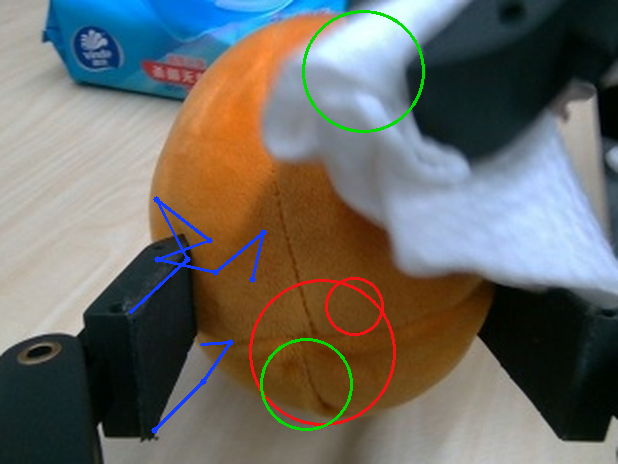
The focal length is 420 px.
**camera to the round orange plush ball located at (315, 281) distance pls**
73 mm.

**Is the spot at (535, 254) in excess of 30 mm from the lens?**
Yes.

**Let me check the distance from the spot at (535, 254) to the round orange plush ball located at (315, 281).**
34 mm.

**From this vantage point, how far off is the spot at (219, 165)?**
74 mm.

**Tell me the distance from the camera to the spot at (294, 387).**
81 mm.

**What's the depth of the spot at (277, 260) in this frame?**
74 mm.

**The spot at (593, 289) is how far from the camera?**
64 mm.

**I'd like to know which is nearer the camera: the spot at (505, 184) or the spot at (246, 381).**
The spot at (505, 184).

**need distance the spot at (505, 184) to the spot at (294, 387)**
53 mm.

